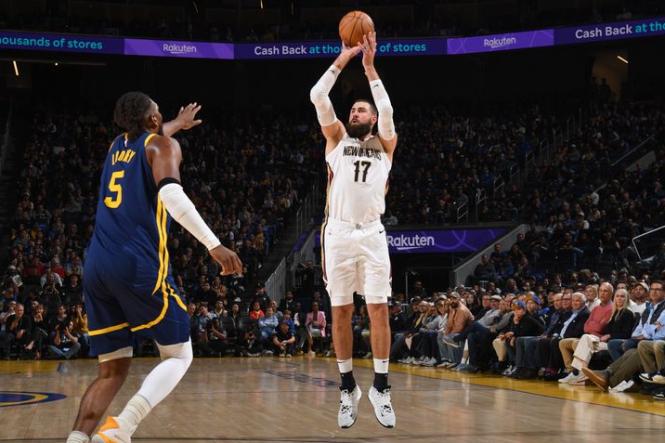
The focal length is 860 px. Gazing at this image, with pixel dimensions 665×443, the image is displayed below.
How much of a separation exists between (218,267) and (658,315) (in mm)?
13031

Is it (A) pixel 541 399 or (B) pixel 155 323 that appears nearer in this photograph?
(B) pixel 155 323

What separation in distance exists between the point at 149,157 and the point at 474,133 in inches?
998

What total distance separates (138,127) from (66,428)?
2618mm

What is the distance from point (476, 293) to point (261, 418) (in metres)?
9.55

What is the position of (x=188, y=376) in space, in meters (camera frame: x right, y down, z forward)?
(-1.98, 2.12, 11.73)

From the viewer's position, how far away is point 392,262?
970 inches

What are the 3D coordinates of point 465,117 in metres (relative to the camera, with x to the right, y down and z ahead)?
(4.69, -3.66, 30.27)

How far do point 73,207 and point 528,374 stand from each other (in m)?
15.4

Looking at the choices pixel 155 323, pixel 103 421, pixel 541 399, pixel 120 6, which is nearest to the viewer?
pixel 155 323

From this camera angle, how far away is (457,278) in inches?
826

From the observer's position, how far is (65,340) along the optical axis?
54.5ft

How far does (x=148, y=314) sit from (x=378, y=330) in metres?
2.00

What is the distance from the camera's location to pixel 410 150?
91.7 ft

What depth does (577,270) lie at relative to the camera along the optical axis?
60.5ft

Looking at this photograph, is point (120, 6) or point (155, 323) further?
point (120, 6)

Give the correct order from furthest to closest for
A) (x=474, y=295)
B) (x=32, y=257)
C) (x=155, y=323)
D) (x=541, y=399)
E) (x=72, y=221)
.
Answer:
(x=72, y=221) > (x=32, y=257) > (x=474, y=295) > (x=541, y=399) > (x=155, y=323)

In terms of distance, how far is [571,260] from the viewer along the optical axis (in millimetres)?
18827

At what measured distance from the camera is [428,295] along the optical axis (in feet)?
78.9

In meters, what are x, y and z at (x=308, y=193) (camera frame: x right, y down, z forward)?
(-0.72, -0.85, 26.24)

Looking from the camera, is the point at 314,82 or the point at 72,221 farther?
the point at 314,82

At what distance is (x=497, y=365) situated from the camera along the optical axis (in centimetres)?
1252

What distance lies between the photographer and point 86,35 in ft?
92.7
